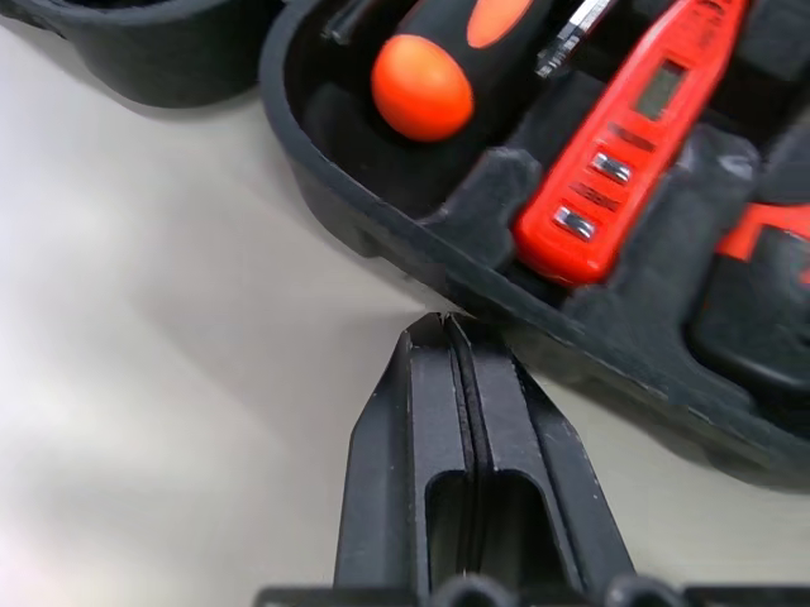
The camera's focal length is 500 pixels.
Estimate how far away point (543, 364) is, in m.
0.093
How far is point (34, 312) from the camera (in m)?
0.096
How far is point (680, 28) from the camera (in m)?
0.101
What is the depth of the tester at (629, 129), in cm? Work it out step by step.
Real span ~ 1.7 cm
Endpoints: (593, 108), (673, 154)
Span in pixels = sqrt((673 - 593)**2 + (154 - 108)**2) = 92 px
Depth = focal length * real span / span in pixels = 500 * 1.7 / 92 = 9.2 cm
